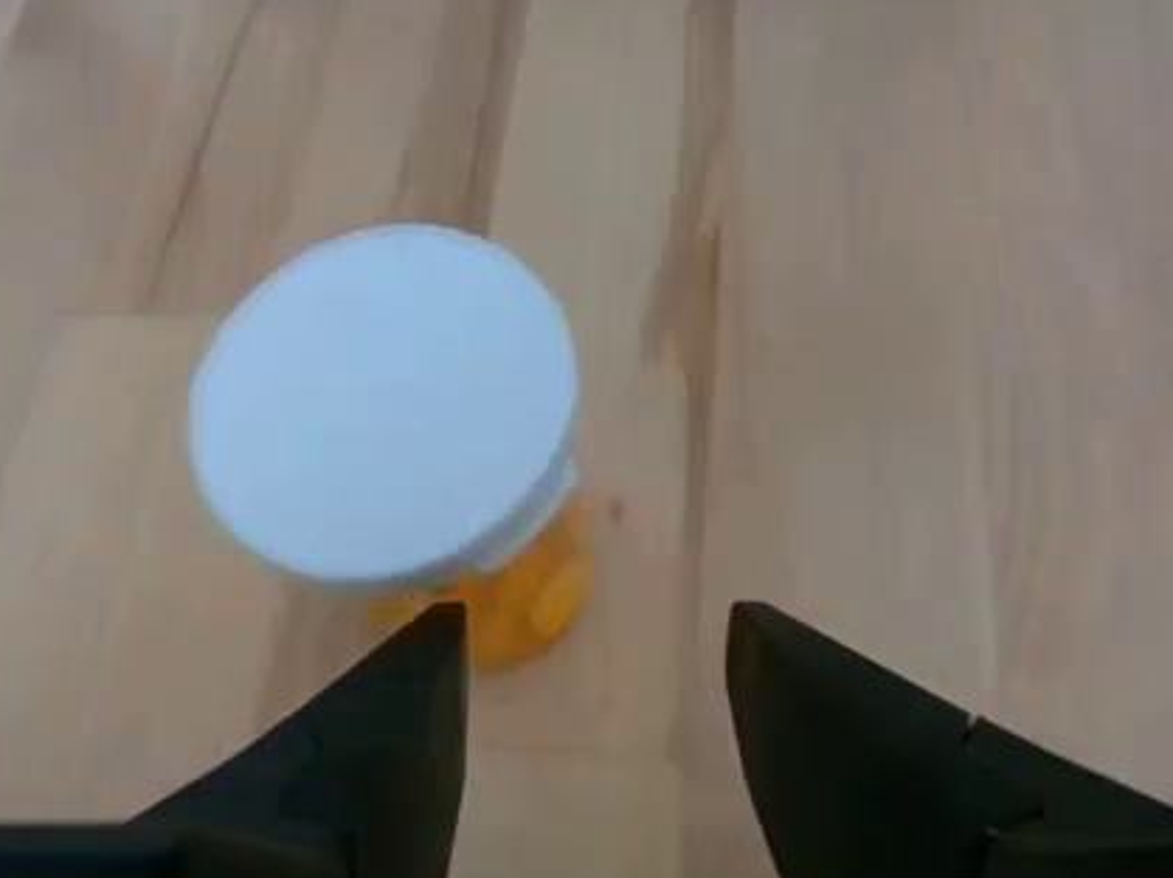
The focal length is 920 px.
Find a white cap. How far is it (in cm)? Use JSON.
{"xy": [386, 401], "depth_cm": 10.1}
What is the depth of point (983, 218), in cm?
17.1
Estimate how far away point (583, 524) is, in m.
0.160
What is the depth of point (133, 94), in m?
0.225
